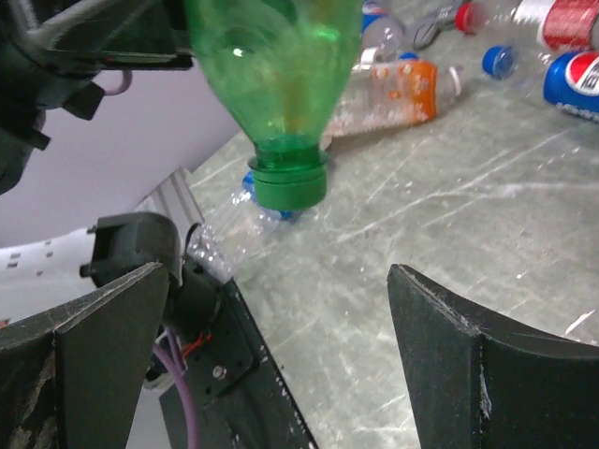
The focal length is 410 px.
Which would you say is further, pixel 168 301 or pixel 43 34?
pixel 168 301

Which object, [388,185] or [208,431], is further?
[388,185]

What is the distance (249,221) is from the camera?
503mm

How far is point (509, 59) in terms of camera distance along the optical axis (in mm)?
416

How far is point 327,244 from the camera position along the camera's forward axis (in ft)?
1.40

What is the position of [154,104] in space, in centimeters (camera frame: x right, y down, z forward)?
(-21.2, -17.6, 58.8)

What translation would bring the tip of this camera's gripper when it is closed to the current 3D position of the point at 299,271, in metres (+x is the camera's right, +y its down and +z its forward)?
(0.007, 0.031, 0.276)

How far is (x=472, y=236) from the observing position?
0.35 meters

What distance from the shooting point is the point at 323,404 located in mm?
334

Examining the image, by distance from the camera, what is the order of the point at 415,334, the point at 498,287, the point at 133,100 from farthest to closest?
the point at 133,100 → the point at 498,287 → the point at 415,334

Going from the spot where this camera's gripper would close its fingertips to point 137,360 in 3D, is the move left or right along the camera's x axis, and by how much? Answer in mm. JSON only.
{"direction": "left", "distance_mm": 41}

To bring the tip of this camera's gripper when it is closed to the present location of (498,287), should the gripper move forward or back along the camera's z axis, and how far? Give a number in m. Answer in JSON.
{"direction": "forward", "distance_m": 0.167}

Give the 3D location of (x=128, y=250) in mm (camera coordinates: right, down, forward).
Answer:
(-144, 22, 339)

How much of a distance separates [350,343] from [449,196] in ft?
0.54

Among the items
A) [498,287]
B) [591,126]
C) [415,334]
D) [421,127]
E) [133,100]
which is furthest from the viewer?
[133,100]

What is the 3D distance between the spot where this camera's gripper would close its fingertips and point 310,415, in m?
0.23

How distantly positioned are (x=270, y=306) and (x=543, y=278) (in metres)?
0.24

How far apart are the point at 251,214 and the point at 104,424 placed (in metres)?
0.41

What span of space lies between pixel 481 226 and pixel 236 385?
0.871 ft

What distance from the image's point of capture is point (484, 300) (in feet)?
1.04

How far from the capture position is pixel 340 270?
400mm

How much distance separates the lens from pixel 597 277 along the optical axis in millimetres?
287

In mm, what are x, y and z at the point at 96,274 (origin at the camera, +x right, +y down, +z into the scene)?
(-166, 41, 329)

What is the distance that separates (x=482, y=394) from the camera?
77mm

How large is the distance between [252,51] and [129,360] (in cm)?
9.8

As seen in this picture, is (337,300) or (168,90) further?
(168,90)

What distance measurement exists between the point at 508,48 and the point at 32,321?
470 millimetres
